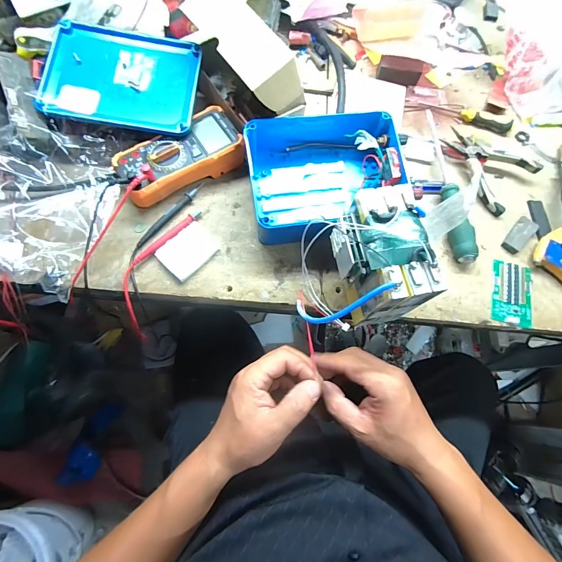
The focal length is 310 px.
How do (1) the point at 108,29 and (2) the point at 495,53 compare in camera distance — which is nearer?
(1) the point at 108,29

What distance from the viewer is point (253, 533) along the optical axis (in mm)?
298

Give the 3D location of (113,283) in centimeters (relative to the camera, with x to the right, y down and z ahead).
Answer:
(-21.8, 0.4, 40.8)

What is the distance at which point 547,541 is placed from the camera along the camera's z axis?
0.808 meters

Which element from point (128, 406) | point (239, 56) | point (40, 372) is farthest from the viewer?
point (128, 406)

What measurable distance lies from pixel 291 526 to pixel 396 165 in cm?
42.7

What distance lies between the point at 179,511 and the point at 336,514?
15.1cm

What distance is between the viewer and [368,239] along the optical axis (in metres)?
0.306

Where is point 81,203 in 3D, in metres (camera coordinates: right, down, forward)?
(-0.277, -0.108, 0.435)

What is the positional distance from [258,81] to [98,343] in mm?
1053

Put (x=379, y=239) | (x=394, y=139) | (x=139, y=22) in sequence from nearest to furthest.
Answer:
(x=379, y=239) → (x=394, y=139) → (x=139, y=22)

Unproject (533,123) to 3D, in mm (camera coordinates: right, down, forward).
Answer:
(431, -268, 535)

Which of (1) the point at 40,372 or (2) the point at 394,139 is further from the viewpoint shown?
(1) the point at 40,372

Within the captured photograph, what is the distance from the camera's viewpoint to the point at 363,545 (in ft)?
0.925

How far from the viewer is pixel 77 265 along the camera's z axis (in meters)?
0.394

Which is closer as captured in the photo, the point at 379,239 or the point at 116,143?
the point at 379,239

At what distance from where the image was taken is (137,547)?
283 millimetres

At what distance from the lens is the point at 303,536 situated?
0.293 meters

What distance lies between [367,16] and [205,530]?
773 millimetres

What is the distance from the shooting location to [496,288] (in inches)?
16.95

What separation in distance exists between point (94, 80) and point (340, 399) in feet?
1.725

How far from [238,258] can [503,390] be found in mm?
1088

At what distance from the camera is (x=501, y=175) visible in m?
0.497
